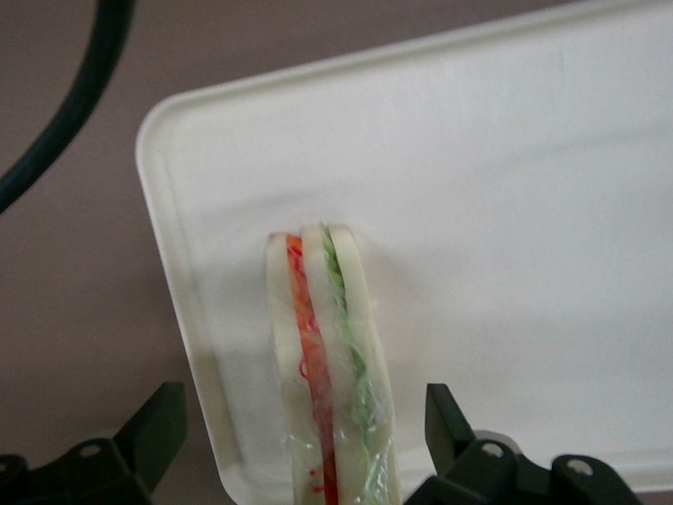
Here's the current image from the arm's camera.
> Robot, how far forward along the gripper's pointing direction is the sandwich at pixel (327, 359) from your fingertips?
1.5 centimetres.
